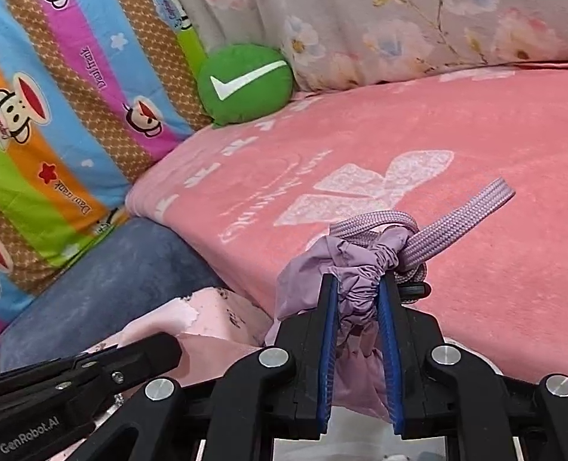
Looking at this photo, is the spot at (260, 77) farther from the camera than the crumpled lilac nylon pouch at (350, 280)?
yes
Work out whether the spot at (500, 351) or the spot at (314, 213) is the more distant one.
the spot at (314, 213)
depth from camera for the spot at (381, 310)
approx. 10.3 cm
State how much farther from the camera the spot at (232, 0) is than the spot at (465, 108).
approx. 47.1 cm
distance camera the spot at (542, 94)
approx. 51.9 cm
